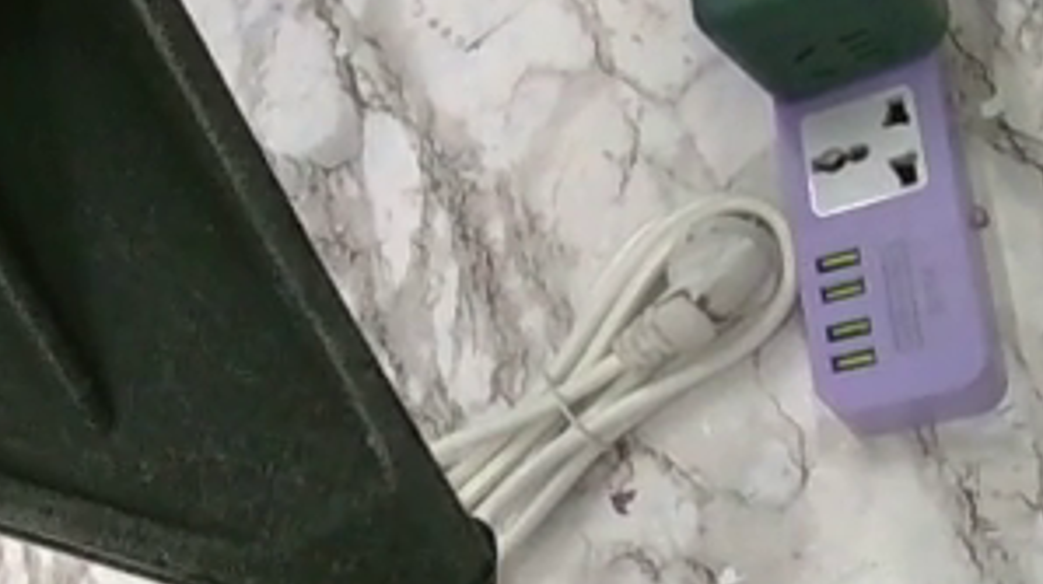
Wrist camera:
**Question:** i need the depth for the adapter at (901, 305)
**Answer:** ~39.4 centimetres.

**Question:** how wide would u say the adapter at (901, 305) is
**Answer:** ~4.9 centimetres.

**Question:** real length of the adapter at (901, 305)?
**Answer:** ~10.6 centimetres.

